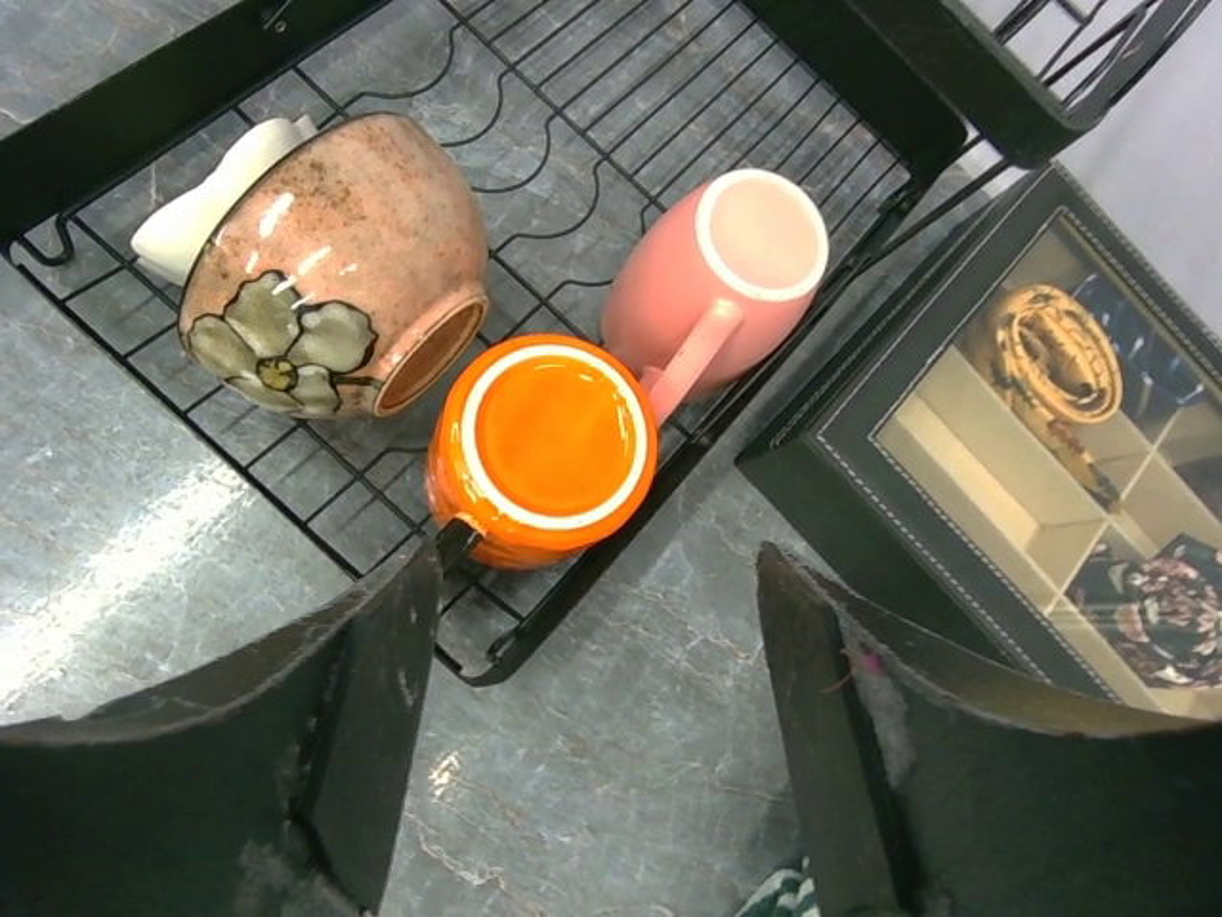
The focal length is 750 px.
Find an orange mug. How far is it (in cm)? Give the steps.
Pixel: (545, 449)
Endpoints: (467, 523), (623, 367)
Apparent size = √((623 - 467)² + (523 - 367)²) = 221 px
Physical size ≈ 8.3 cm
Distance from the camera = focal length · physical size / apparent size = 750 · 8.3 / 221 = 28.2 cm
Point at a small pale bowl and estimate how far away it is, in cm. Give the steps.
Pixel: (201, 211)
Endpoints: (148, 270), (279, 118)
Apparent size = √((279 - 148)² + (270 - 118)²) = 201 px
Physical size ≈ 8.3 cm
Distance from the camera = focal length · physical size / apparent size = 750 · 8.3 / 201 = 31.0 cm
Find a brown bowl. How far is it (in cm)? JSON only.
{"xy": [335, 287], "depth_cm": 24.7}
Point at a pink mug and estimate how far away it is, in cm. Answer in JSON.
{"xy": [736, 258], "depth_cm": 29.2}
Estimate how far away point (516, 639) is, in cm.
33.7
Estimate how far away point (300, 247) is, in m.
0.24
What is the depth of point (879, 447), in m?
0.35
